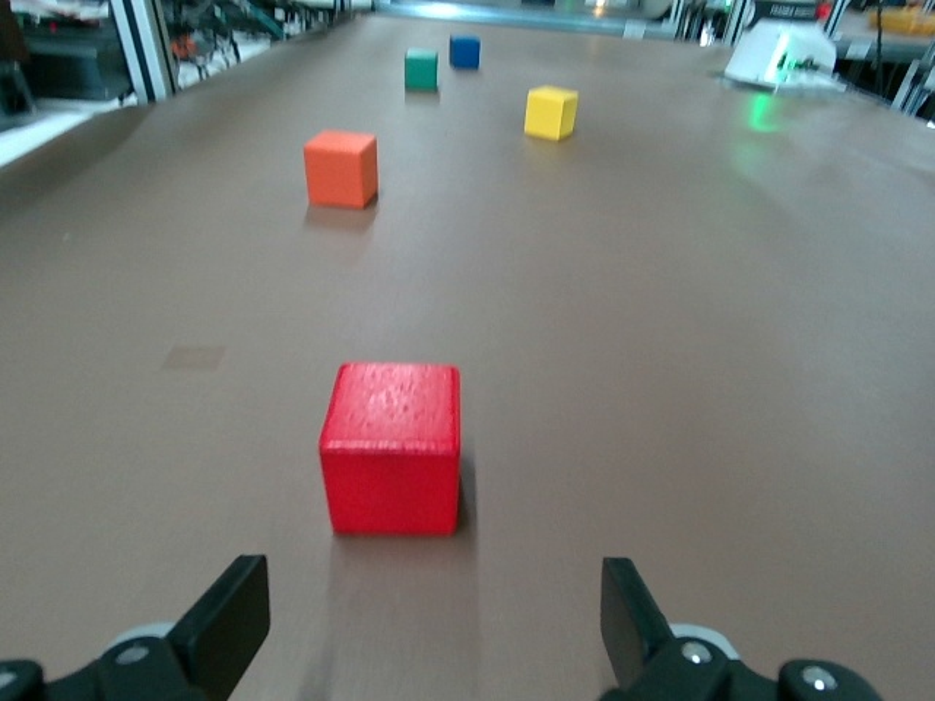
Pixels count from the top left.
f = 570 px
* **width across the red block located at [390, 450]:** 4.9 centimetres
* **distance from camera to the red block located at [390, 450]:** 19.7 centimetres
